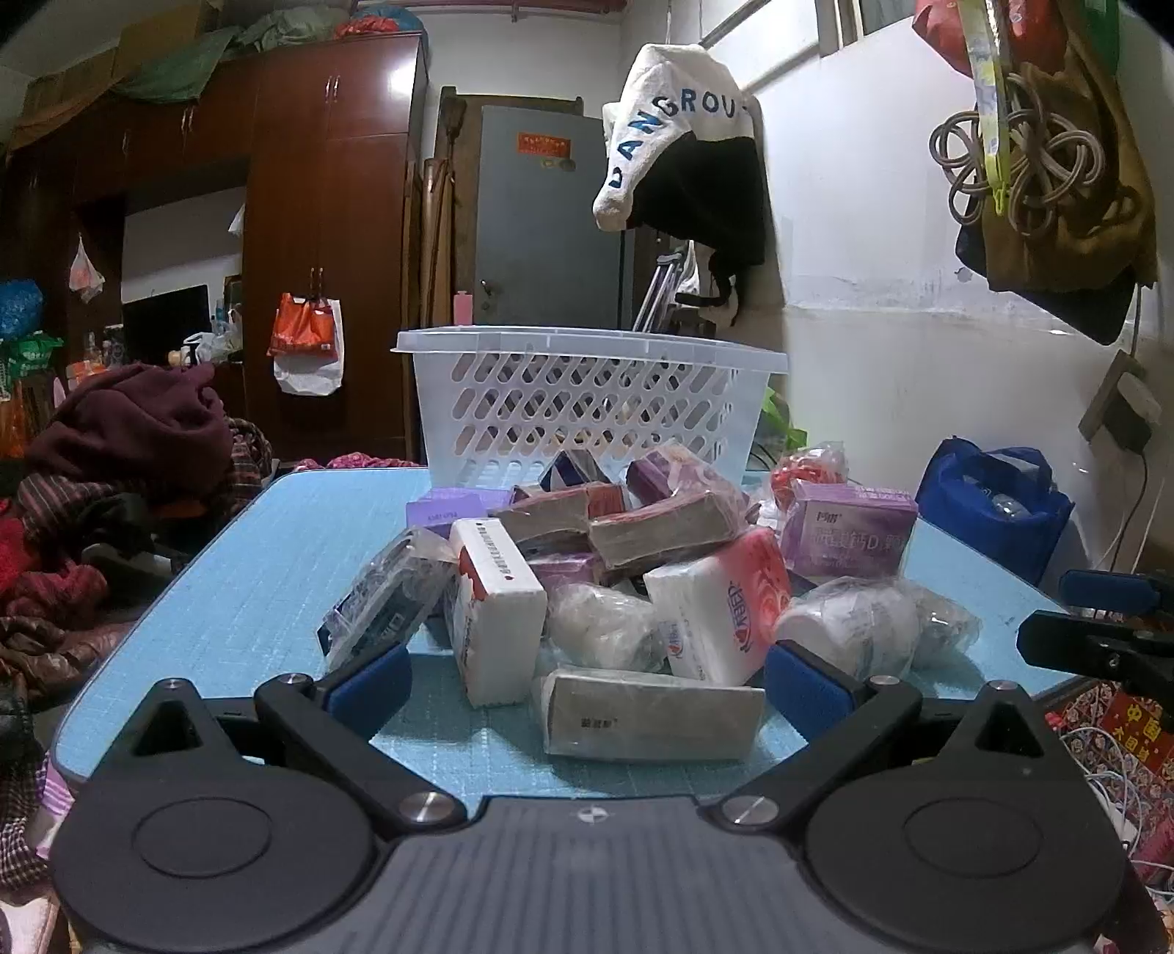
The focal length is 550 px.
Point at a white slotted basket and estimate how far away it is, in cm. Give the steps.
Location: (588, 401)
Endpoints: (420, 408), (760, 408)
Size in pixels = 760 - 420 = 340 px
Physical size ≈ 24.9 cm
Distance = focal length × physical size / size in pixels = 550 × 24.9 / 340 = 40.3 cm
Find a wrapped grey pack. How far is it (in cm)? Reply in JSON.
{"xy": [650, 712], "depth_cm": 16.8}
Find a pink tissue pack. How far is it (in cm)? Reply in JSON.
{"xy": [723, 610], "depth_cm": 20.7}
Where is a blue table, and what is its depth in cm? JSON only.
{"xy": [243, 588], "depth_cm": 26.8}
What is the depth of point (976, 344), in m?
0.710
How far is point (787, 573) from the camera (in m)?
0.243
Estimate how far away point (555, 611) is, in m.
0.211
